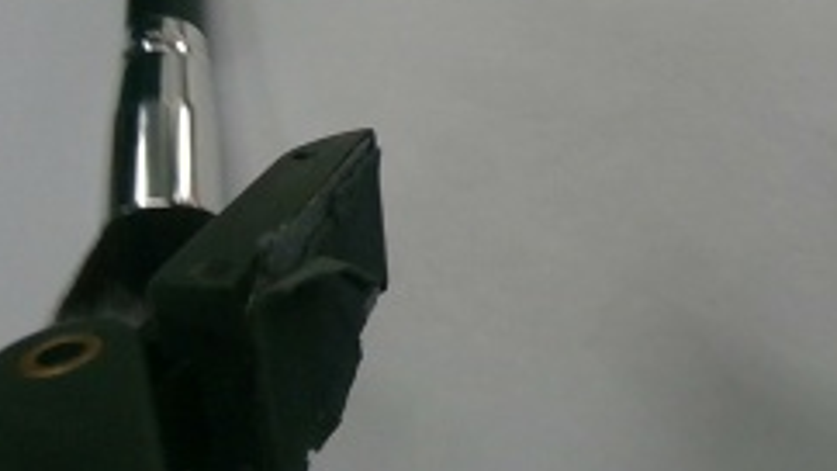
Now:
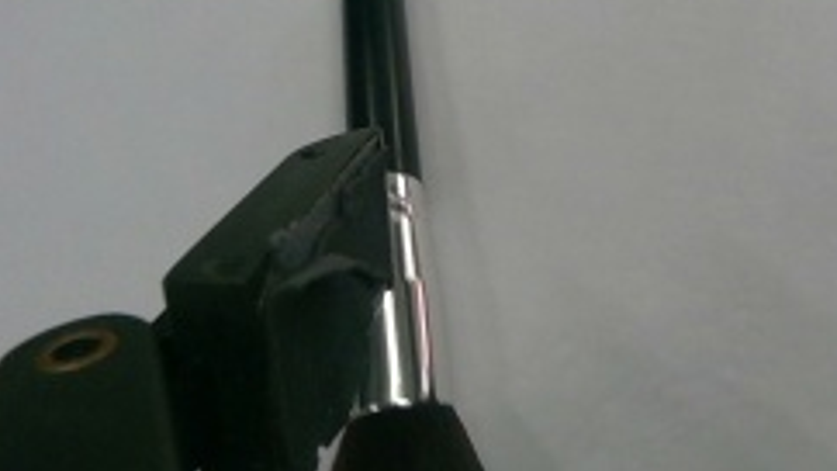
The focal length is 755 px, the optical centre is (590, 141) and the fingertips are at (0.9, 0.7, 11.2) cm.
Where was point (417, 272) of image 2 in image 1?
[187, 101]
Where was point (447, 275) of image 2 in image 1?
[233, 121]
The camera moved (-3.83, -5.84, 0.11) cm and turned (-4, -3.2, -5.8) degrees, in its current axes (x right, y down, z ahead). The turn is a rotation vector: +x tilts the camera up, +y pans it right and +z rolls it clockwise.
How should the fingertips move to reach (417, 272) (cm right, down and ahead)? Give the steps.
In image 1: (187, 101)
Lens distortion: small
Without the rotation = (187, 101) rotated by (4, 3.2, 5.8) degrees = (245, 12)
Disparity in y = 12 − 272 = -260 px
Pixels from centre = 12 − 141 = -129 px
Depth = (focal length × move down − pixels from centre × move ahead) / disparity = (755 × (-5.84) − (-129) × 0.11) / (-260) = (-4409.2 − (-14.19)) / (-260) = -4395.01 / (-260) = 16.9 cm
Right of the camera = (x − centre x) × depth / focal length = (417 − 590) × 16.9 / 755 = -3.9 cm
Down from the camera = (y − centre y) × depth / focal length = (272 − 141) × 16.9 / 755 = 2.9 cm
From the fingertips = (right, down, depth) − fingertips = (-3.9, 2.9, 16.9) − (0.9, 0.7, 11.2) = (-4.8, 2.2, 5.7) cm
Between the fingers? no
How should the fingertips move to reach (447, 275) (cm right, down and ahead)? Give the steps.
In image 1: (233, 121)
Lens distortion: small
Without the rotation = (233, 121) rotated by (4, 3.2, 5.8) degrees = (288, 36)
Disparity in y = 36 − 275 = -239 px
Pixels from centre = 36 − 141 = -105 px
Depth = (focal length × move down − pixels from centre × move ahead) / disparity = (755 × (-5.84) − (-105) × 0.11) / (-239) = (-4409.2 − (-11.55)) / (-239) = -4397.65 / (-239) = 18.4 cm
Right of the camera = (x − centre x) × depth / focal length = (447 − 590) × 18.4 / 755 = -3.5 cm
Down from the camera = (y − centre y) × depth / focal length = (275 − 141) × 18.4 / 755 = 3.3 cm
From the fingertips = (right, down, depth) − fingertips = (-3.5, 3.3, 18.4) − (0.9, 0.7, 11.2) = (-4.4, 2.6, 7.2) cm
Between the fingers? no
